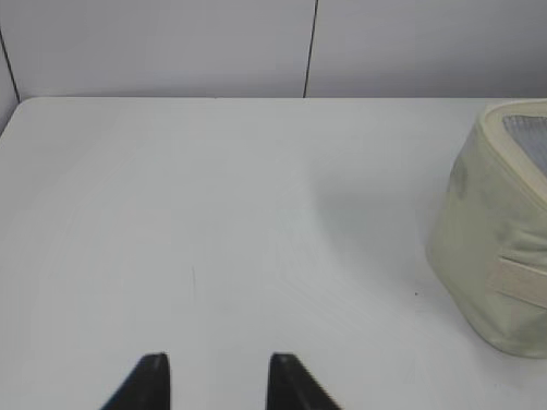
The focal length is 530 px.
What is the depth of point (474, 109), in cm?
69.9
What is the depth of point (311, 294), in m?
0.473
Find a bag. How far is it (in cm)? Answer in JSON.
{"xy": [502, 229], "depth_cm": 37.2}
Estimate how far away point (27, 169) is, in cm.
59.9
